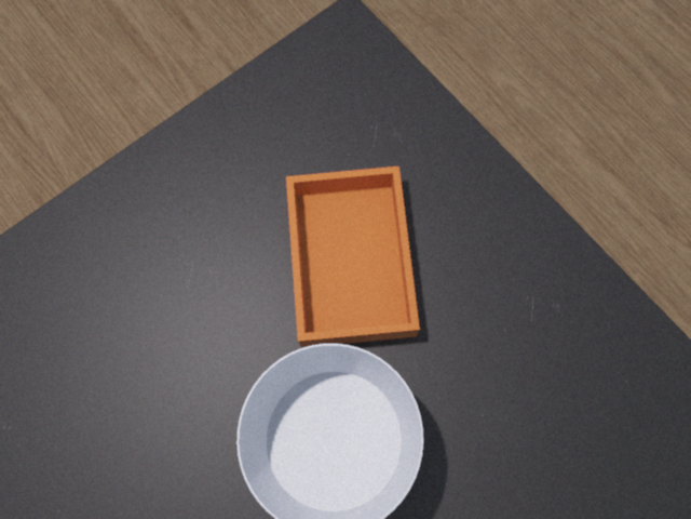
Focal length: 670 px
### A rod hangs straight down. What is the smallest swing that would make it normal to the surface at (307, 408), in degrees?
0

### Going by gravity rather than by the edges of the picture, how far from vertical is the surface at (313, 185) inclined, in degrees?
1

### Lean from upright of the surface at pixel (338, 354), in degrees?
7

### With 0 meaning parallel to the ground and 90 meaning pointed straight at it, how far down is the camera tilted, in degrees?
73

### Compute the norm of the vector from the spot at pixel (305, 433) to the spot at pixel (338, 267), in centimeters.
16.1

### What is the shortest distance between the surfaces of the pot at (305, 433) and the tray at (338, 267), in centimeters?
1.8

